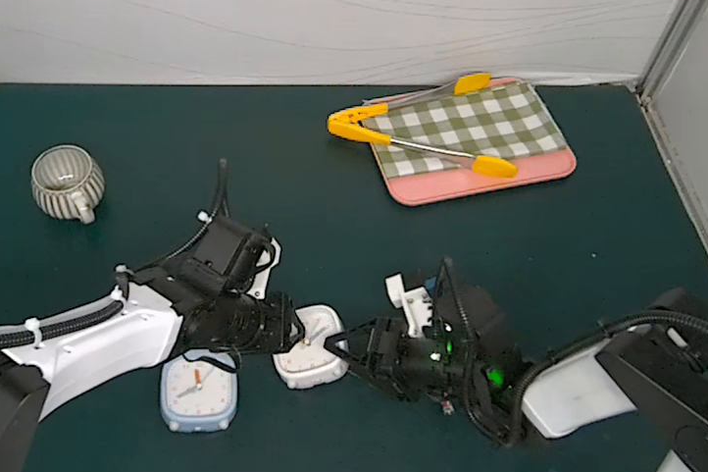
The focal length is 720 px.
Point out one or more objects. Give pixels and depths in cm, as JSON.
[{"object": "pink tray checkered cloth", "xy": [442, 144], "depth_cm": 115.4}, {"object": "yellow steel tongs", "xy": [344, 123], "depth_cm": 115.1}]
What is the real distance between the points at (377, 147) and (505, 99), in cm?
25.4
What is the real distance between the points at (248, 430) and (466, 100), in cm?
65.4
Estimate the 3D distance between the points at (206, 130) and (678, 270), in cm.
73.6
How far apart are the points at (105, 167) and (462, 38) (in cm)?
61.4
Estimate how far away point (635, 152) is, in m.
1.168
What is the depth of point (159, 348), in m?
0.624
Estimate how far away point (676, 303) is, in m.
0.552
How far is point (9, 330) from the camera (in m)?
0.502
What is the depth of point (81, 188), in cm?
101.6
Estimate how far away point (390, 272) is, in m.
0.889
